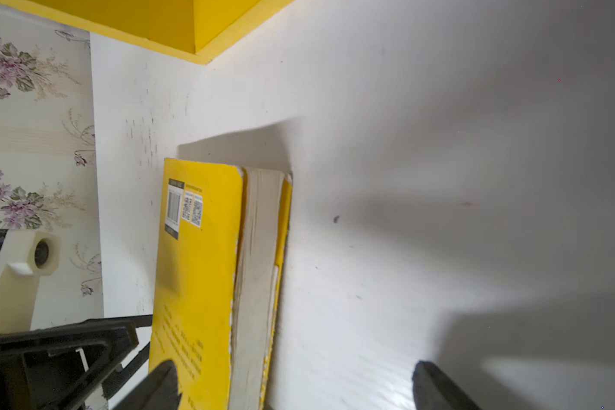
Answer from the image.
Please tell me how far I should go up or down in the gripper's frame to center on the yellow book. I need it in centimeters.
Up 2.3 centimeters
Measure the sideways offset of the yellow book from the jaws. I need it in centimeters.
Left 3.2 centimeters
If we only count the gripper's forward direction, how far is the yellow book from the fingertips? I need it in centimeters.
7.1 centimeters
